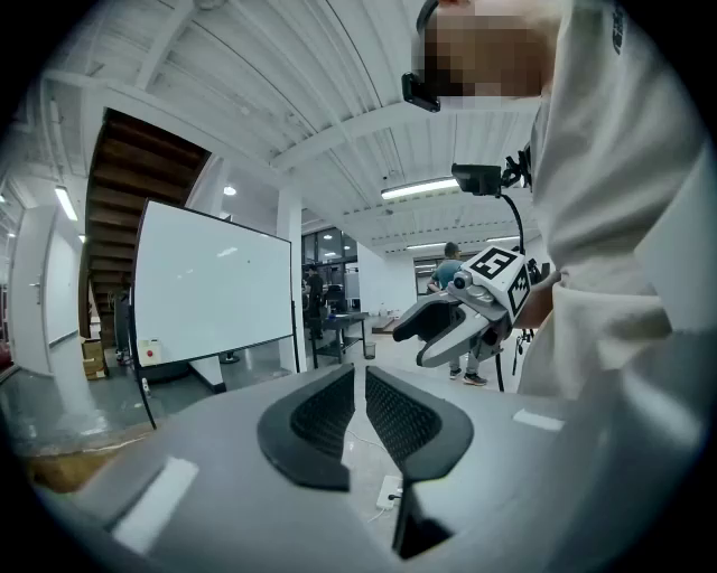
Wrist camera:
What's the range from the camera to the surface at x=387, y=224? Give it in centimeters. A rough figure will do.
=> Roughly 377 cm from the viewpoint.
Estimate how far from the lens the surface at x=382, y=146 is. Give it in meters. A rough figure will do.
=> I'd say 1.63 m.
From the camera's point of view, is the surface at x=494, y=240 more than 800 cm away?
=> No
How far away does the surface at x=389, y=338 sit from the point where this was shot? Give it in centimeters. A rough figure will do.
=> 387 cm from the camera.
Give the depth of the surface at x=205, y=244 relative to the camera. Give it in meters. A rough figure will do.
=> Approximately 0.83 m.
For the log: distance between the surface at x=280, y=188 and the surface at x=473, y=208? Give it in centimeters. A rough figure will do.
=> That's roughly 356 cm.
